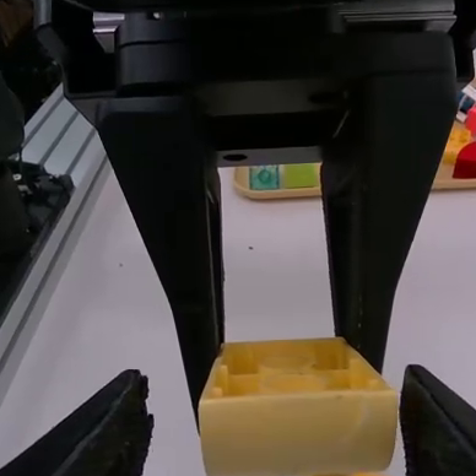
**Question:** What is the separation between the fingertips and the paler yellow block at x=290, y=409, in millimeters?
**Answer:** Estimated at 21 millimeters.

